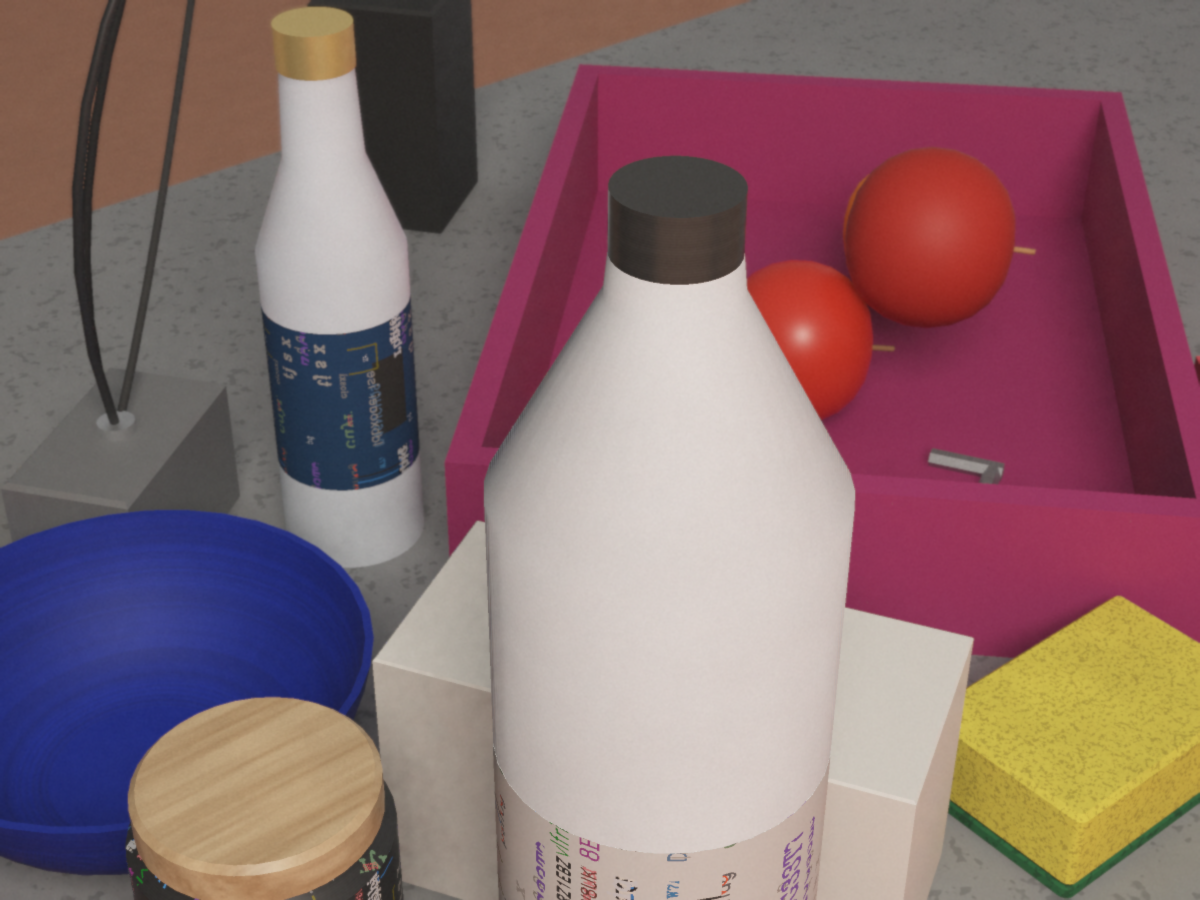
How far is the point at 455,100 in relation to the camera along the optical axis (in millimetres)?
1037

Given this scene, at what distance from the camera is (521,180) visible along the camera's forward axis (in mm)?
1107

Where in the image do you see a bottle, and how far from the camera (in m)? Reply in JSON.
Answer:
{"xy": [666, 579], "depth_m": 0.409}

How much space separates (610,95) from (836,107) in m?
0.126

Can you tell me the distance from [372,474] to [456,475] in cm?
5.5

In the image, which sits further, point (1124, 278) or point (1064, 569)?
point (1124, 278)

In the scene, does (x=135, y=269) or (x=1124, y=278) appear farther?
(x=135, y=269)

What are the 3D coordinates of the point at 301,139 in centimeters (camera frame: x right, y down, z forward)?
(-11.2, -11.6, 70.5)

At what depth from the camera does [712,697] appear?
0.427 m

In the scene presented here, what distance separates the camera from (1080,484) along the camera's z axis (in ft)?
2.778

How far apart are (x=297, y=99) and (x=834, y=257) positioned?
406 millimetres

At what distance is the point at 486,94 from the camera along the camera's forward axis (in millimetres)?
1211

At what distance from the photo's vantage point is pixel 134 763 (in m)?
0.694

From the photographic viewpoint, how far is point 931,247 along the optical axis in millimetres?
813

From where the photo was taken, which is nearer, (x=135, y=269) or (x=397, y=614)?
(x=397, y=614)

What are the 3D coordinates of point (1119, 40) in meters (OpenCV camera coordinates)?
(0.357, -0.281, 1.291)

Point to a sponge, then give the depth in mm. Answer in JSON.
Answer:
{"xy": [1082, 746], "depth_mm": 653}

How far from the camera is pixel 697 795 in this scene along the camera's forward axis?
1.455ft

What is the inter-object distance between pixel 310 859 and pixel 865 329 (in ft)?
1.423
